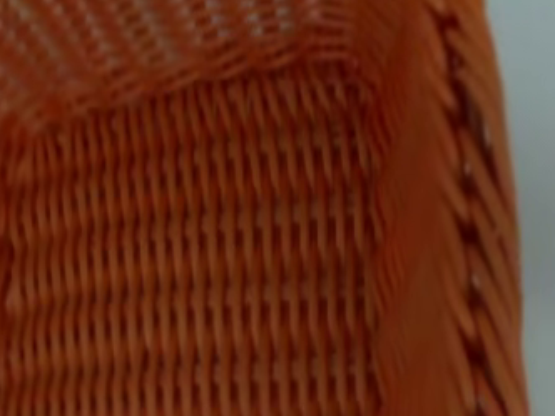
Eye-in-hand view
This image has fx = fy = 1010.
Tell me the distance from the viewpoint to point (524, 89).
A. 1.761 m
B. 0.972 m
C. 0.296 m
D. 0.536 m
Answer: C
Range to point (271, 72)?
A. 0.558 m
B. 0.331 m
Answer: B
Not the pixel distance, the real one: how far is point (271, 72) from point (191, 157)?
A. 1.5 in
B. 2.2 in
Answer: A
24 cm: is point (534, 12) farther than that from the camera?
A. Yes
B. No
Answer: A
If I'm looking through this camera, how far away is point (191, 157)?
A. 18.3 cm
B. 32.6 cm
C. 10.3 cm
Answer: B
